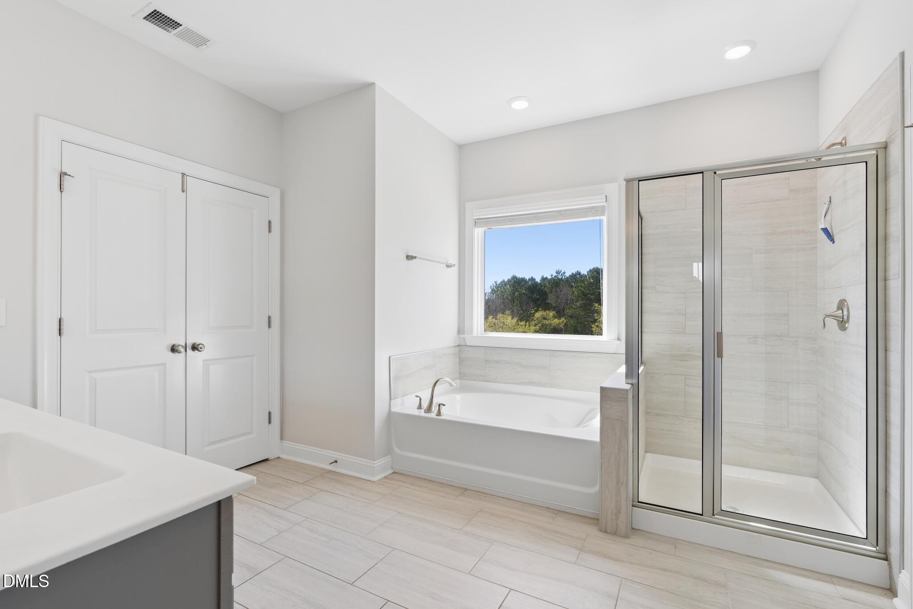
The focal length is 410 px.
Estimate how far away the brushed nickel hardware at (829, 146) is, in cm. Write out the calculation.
Opposite edges: (813, 158), (847, 139)
Physical span: about 21.3 cm
Apparent span = sqrt((847 - 813)^2 + (158 - 139)^2) = 39 px
Depth = focal length * physical span / apparent span = 410 * 21.3 / 39 = 223.9 cm
